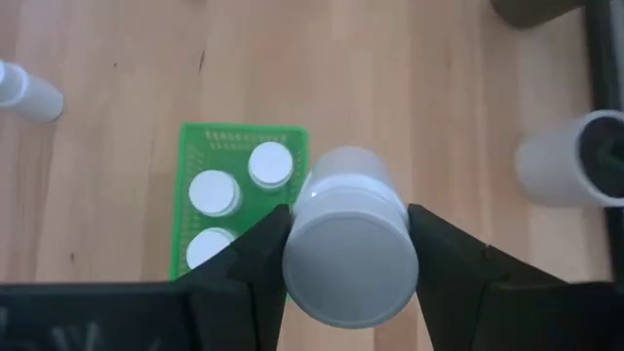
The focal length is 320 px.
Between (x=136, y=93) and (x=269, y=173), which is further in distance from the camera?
(x=136, y=93)

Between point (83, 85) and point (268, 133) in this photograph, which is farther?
point (83, 85)

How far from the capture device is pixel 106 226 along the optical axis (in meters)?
0.312

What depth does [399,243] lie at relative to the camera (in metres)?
0.078

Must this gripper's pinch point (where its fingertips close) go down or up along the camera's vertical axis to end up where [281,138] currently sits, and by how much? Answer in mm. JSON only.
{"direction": "up", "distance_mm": 52}

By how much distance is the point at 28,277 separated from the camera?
0.298 meters

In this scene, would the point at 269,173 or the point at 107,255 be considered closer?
the point at 269,173

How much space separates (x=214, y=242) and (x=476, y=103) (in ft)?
1.093

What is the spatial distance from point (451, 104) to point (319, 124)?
0.162 metres

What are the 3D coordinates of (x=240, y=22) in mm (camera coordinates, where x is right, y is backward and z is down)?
(-81, -357, -172)

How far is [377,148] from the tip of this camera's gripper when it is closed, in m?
0.260

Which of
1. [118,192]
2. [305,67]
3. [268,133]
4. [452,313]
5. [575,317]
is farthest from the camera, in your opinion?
[305,67]

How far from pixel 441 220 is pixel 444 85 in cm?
33.5

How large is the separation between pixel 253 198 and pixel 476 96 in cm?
28.9

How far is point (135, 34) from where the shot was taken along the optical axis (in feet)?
1.119

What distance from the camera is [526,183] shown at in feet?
1.184

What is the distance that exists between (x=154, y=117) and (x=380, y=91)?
0.822 feet

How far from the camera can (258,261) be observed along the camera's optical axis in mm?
68

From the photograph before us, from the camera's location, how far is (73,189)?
1.027 ft

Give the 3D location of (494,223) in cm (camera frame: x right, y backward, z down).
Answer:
(21.0, -36.1, 5.7)

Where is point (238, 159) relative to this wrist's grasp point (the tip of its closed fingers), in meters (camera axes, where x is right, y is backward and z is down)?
(-0.087, -0.223, -0.034)

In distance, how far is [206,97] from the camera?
34.1 centimetres

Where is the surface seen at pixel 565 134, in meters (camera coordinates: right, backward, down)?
(0.257, -0.316, -0.041)

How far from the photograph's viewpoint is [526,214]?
0.367 m

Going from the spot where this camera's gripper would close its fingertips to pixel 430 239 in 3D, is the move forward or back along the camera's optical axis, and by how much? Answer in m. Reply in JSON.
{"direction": "back", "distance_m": 0.029}

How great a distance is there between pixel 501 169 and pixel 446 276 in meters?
0.356

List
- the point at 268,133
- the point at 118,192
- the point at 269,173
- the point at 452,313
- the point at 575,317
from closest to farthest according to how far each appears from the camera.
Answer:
the point at 575,317, the point at 452,313, the point at 269,173, the point at 268,133, the point at 118,192
